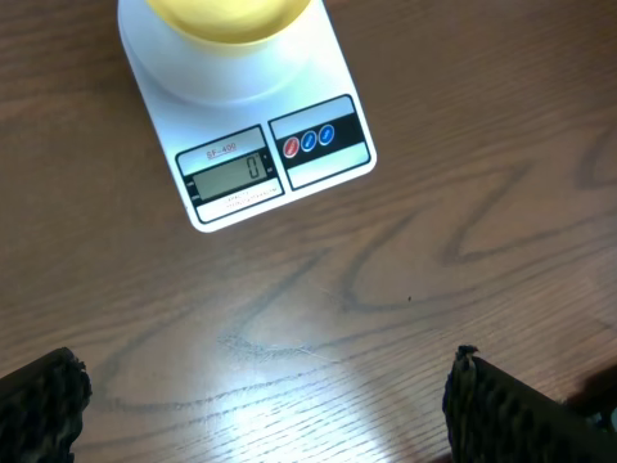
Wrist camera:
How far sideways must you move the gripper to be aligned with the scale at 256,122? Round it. Left: 1 cm
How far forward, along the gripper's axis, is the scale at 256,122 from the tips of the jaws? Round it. 24 cm
